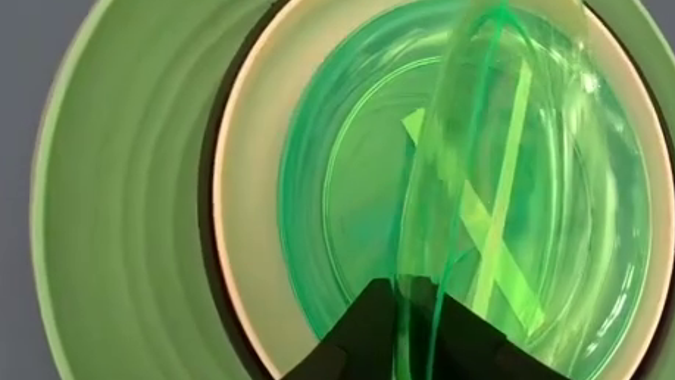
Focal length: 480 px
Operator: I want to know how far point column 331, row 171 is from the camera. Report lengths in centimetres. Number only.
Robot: 17
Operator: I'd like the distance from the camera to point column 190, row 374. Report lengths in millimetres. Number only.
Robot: 147
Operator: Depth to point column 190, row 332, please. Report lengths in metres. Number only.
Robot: 0.15
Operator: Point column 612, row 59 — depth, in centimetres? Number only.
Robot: 20
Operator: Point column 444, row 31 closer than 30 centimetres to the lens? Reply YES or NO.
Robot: YES.
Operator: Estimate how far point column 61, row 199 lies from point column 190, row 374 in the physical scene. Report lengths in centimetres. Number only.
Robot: 7
